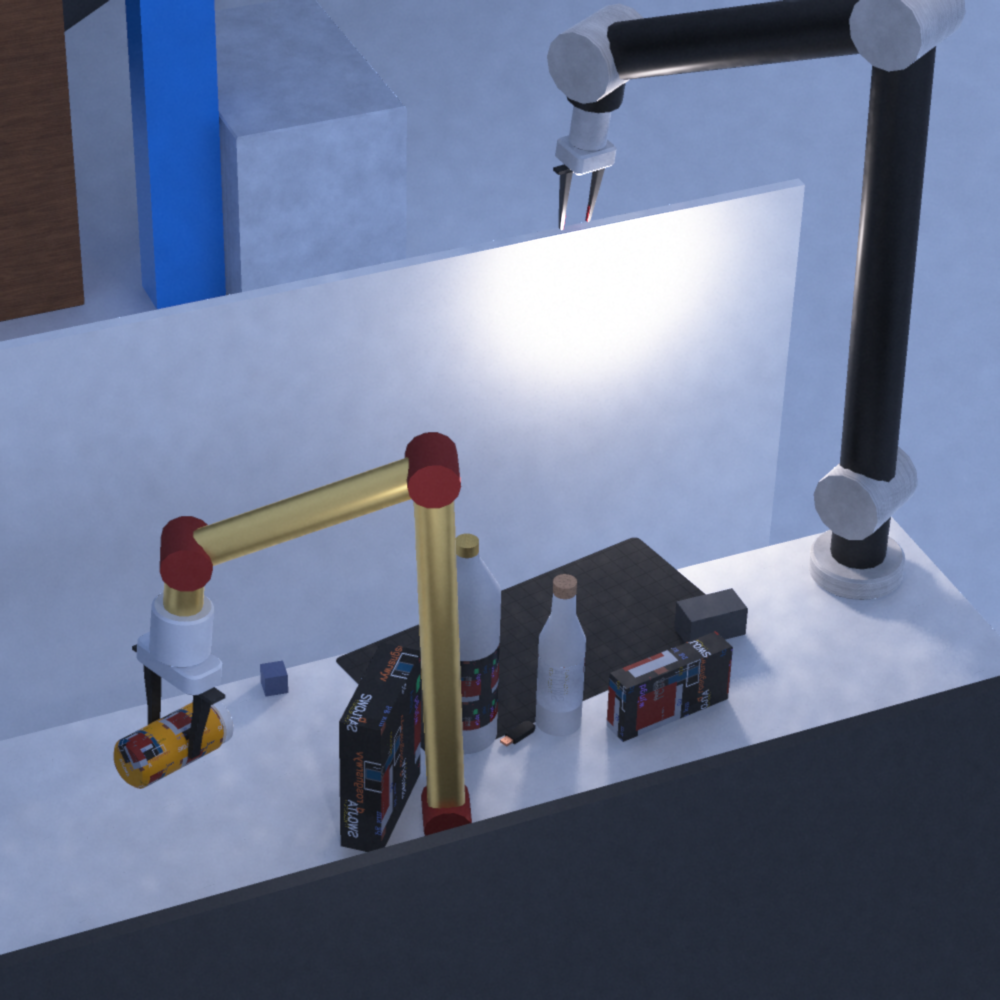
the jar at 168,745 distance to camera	10.6 ft.
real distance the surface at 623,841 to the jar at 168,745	1.8 ft.
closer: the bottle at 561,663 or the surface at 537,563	The bottle at 561,663.
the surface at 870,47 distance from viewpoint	11.3 ft.
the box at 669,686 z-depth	12.0 ft.
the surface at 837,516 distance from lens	12.7 ft.
